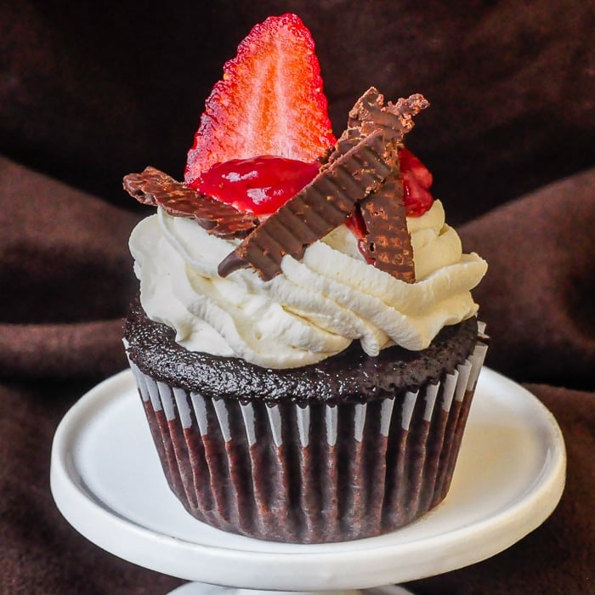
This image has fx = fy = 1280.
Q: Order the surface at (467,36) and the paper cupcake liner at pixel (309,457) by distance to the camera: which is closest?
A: paper cupcake liner at pixel (309,457)
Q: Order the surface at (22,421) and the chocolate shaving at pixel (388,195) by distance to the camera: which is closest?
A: chocolate shaving at pixel (388,195)
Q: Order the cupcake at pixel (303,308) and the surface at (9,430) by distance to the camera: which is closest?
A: cupcake at pixel (303,308)
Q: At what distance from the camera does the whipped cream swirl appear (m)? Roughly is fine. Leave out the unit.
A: 0.24
